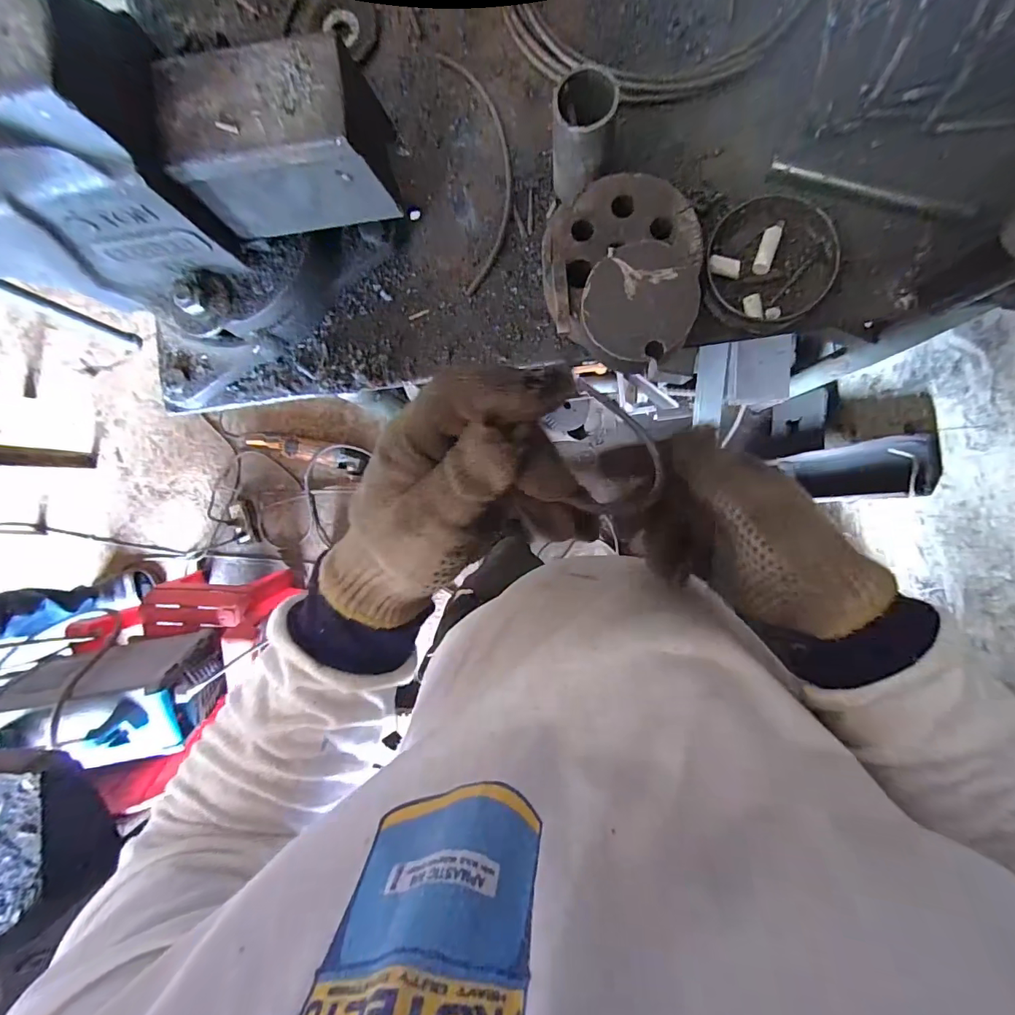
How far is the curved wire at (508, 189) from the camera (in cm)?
37.1
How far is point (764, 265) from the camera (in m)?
0.337
